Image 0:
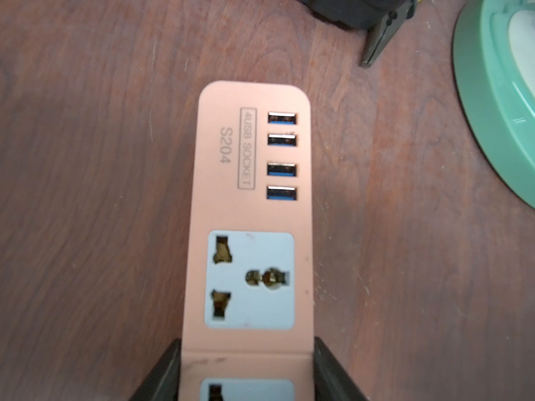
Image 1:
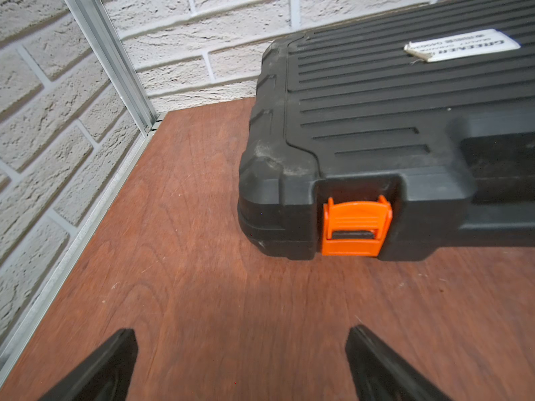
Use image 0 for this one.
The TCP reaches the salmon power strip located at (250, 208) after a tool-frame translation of 0 in to the right, 2 in up and 0 in forward.
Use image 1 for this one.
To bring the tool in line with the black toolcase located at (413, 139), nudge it right.
